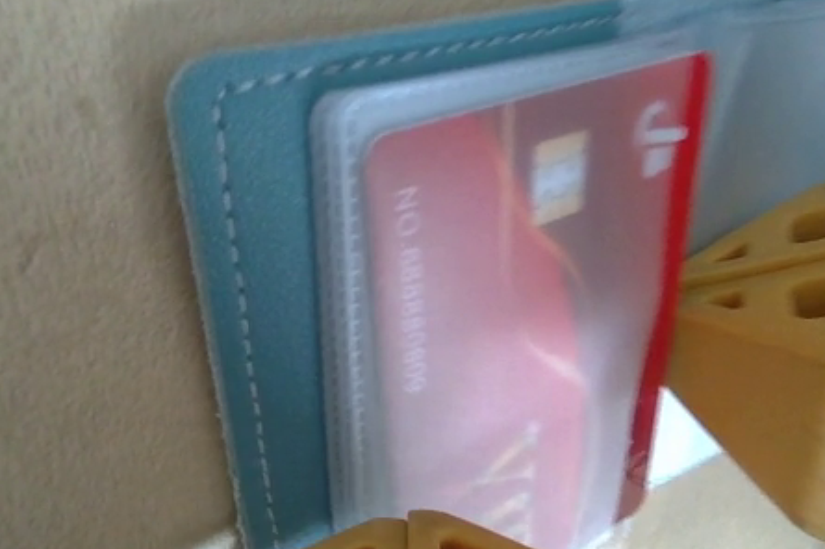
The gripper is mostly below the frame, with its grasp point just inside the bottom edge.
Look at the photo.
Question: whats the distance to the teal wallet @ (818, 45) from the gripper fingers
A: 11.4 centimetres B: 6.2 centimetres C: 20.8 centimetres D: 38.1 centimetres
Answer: A

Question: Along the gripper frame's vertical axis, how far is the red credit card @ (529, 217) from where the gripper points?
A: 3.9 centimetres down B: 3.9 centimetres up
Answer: B

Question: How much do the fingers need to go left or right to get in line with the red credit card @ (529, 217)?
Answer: 1.6 centimetres right

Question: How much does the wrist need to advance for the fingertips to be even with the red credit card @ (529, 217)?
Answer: 1.7 centimetres

